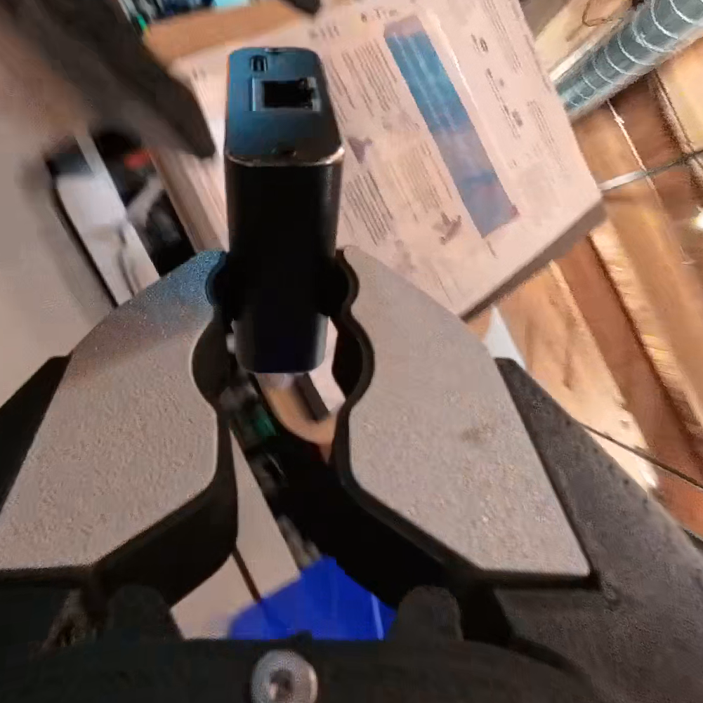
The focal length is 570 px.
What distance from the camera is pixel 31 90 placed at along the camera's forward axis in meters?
0.133

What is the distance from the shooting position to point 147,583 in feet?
0.222

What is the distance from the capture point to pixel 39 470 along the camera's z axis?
0.072 m

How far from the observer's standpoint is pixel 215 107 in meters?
0.385

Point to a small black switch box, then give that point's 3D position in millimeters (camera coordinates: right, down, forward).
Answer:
(283, 202), at (-13, -27, 99)

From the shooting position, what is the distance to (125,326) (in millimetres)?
96

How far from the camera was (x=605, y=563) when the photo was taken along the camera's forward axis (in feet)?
0.234

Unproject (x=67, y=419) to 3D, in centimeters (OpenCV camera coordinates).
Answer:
(-4.2, 0.9, 7.9)

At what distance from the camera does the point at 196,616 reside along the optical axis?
0.342m

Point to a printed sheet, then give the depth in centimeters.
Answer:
[447,129], 50.9 centimeters

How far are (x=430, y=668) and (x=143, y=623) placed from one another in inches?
1.11

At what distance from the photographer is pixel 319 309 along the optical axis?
12.3 cm

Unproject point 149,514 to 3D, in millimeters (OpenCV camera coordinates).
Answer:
(-25, 19, 68)
